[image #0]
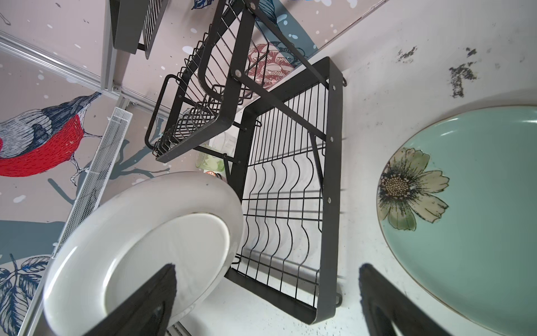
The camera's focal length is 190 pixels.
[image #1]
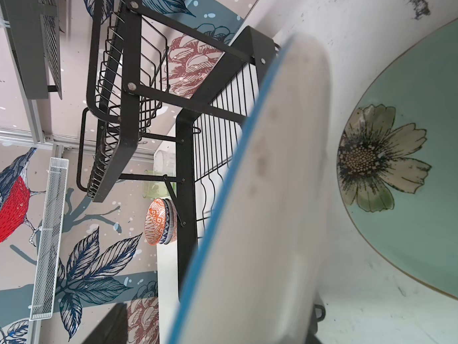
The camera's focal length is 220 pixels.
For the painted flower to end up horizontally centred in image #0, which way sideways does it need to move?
Left
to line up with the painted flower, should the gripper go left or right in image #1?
Right
